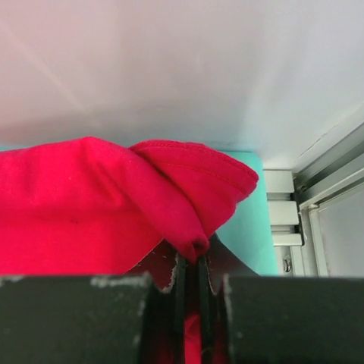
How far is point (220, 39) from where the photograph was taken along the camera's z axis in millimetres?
125

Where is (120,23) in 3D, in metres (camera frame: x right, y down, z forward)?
(-0.024, -0.062, 0.117)

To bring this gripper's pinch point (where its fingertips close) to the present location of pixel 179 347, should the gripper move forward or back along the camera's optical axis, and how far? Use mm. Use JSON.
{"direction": "back", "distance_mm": 82}

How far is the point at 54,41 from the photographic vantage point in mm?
125

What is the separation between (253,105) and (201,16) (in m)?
0.071

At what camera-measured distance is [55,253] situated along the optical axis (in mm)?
154

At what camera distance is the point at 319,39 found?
125 millimetres

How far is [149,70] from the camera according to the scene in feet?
0.468

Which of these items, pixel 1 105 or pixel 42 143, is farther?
pixel 42 143

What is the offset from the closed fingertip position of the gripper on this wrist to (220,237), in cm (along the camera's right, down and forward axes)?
(2.2, 1.8, 5.6)

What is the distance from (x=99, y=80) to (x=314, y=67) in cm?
10.5

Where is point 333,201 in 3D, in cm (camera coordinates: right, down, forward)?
(12.8, 1.6, 24.4)

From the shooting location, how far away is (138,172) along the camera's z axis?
127mm

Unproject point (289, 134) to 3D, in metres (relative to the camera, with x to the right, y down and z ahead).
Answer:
(0.076, -0.033, 0.207)

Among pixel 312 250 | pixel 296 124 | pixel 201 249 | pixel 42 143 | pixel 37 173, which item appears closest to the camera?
pixel 201 249

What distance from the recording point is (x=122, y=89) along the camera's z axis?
15.7cm

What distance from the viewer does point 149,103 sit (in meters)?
0.169

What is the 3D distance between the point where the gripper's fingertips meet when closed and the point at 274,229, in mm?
133

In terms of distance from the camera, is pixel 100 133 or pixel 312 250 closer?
pixel 100 133

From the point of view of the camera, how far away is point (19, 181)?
158 millimetres

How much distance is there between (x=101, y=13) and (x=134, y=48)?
0.067 ft

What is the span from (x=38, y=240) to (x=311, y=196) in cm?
21.3

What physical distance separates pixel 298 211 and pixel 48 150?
20.9 centimetres

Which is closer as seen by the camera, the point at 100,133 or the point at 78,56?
the point at 78,56

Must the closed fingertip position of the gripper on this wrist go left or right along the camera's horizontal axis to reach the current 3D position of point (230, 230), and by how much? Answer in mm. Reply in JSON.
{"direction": "right", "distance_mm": 29}

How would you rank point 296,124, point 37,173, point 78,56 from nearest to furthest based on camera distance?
point 78,56, point 37,173, point 296,124

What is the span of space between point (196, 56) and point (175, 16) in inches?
0.93
